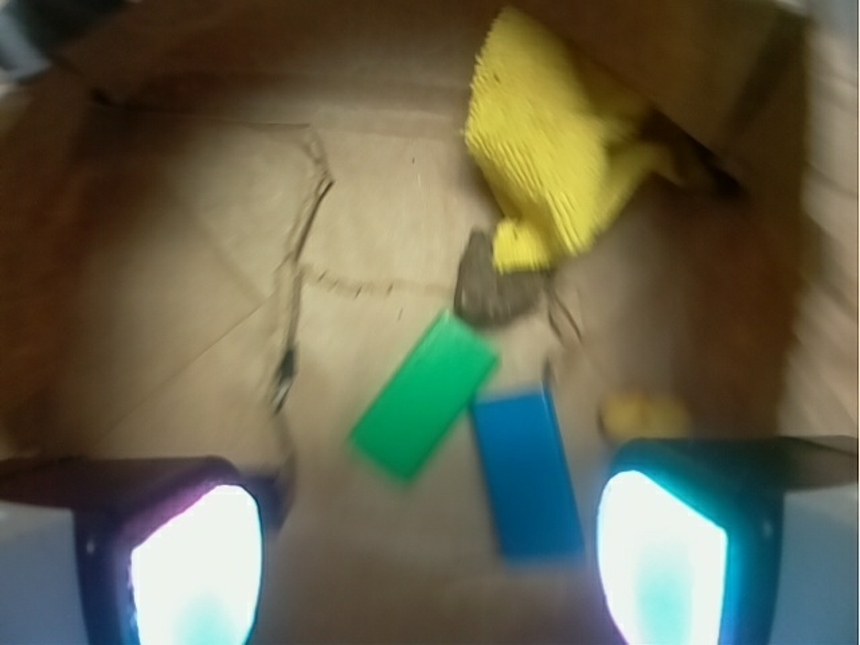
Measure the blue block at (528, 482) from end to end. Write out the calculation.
Actual size ≈ 6.7 cm
Endpoints: (509, 395), (545, 558)
Size in the image = √((545 - 509)² + (558 - 395)²) = 167 px
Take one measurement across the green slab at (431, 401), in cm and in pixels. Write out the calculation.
Actual size ≈ 2.9 cm
Endpoints: (393, 373), (455, 419)
Size in the image = √((455 - 393)² + (419 - 373)²) = 77 px
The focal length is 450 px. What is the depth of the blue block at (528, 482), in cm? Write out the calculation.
Distance from the camera = focal length × actual size / size in the image = 450 × 6.7 / 167 = 18.1 cm
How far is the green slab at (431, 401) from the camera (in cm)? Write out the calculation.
Distance from the camera = focal length × actual size / size in the image = 450 × 2.9 / 77 = 16.9 cm
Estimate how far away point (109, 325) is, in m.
0.180
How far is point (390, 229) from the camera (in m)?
0.182
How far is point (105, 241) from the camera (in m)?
0.180
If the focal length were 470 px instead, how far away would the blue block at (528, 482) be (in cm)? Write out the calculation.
Distance from the camera = focal length × actual size / size in the image = 470 × 6.7 / 167 = 18.9 cm
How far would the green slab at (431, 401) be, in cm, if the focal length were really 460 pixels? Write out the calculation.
Distance from the camera = focal length × actual size / size in the image = 460 × 2.9 / 77 = 17.3 cm
